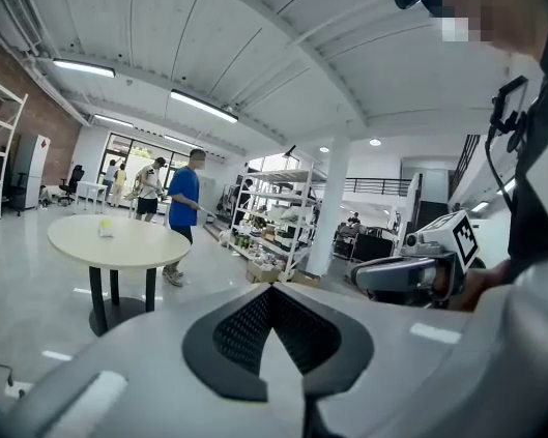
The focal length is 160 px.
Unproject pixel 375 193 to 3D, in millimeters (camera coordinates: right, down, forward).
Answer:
(5326, -1294, 7377)

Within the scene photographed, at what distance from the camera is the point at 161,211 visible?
16.438 ft

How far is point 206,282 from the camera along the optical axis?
6.719ft

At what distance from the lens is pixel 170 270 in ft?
5.675

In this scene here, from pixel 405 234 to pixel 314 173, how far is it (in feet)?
8.923

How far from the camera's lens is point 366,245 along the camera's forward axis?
11.275ft

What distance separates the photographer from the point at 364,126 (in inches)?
80.51

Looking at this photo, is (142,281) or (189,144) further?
(189,144)

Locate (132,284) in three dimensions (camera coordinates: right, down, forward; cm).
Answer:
(-161.4, 78.5, 134.1)

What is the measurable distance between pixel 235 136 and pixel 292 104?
7.443 feet

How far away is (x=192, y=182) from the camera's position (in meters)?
1.648

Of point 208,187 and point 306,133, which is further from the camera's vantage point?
point 208,187

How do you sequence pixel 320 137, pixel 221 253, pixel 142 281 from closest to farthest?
pixel 142 281, pixel 320 137, pixel 221 253

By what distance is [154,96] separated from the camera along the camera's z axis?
88.28 inches

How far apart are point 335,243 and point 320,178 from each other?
2.831m

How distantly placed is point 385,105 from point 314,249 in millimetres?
2498

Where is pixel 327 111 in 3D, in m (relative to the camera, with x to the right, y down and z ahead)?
(0.933, -1.803, 2.236)

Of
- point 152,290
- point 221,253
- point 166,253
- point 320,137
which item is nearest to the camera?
point 166,253

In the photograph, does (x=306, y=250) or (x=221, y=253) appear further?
(x=221, y=253)

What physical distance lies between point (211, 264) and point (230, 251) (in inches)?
41.95

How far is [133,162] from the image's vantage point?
430.9cm

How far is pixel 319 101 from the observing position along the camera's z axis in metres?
2.062

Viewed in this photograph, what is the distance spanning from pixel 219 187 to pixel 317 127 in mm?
4620
